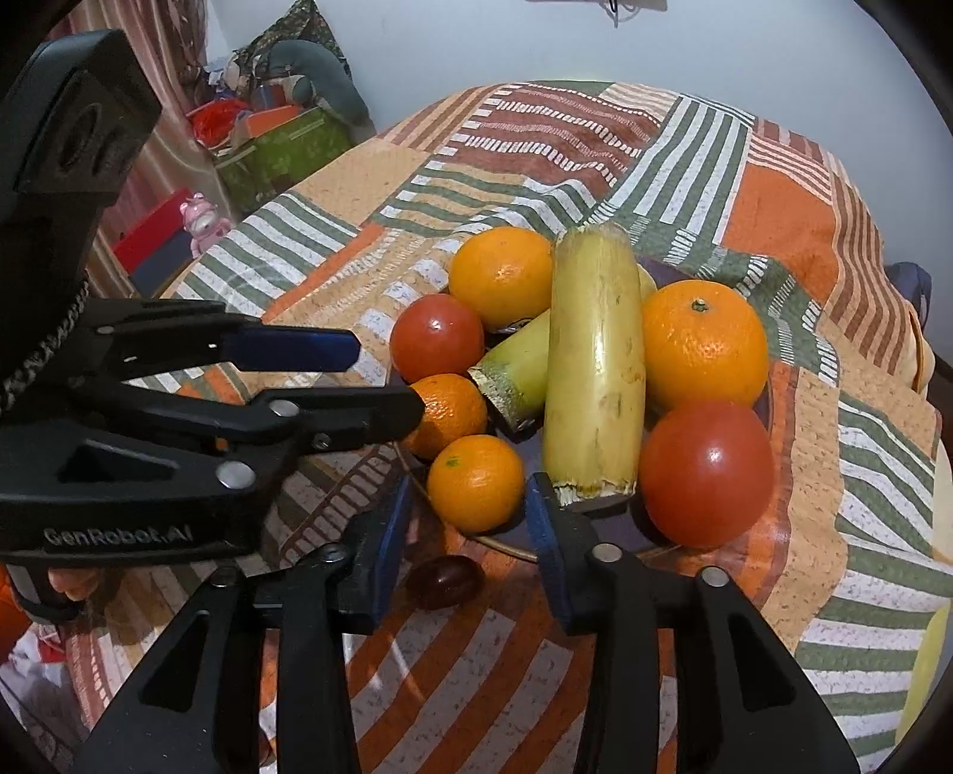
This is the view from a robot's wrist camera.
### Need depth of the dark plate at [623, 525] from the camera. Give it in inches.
approx. 4.8 in

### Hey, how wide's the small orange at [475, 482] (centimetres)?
approx. 3.3 cm

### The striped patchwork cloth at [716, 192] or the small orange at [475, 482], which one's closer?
the small orange

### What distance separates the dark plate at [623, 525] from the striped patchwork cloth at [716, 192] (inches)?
approx. 12.2 in

